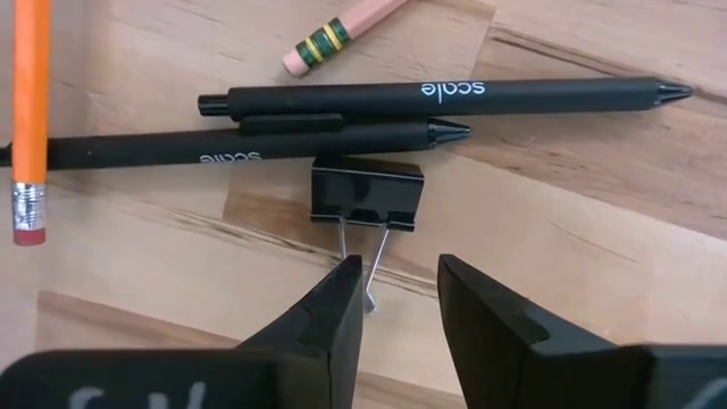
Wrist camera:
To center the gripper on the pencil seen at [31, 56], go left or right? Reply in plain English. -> In the photo, the pencil seen at [31, 56] is found to the left of the gripper.
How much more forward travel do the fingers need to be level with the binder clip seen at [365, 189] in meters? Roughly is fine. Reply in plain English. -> In the pointing direction, the distance still to close between the jaws and the binder clip seen at [365, 189] is 0.01 metres.
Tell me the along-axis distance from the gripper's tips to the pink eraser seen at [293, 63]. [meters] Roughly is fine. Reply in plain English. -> Looking down the gripper's axis, the fingertips are behind the pink eraser seen at [293, 63] by 0.02 metres.
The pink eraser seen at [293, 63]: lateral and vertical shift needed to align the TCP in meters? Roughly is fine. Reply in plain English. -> The planar move that aligns the end effector with the pink eraser seen at [293, 63] is 0.03 metres left and 0.06 metres up.
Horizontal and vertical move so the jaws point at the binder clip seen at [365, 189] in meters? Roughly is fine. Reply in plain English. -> In its own frame, the gripper should go toward the binder clip seen at [365, 189] by 0.01 metres left and 0.02 metres up.
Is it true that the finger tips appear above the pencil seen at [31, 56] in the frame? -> No.
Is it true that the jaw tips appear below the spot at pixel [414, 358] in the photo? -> No.
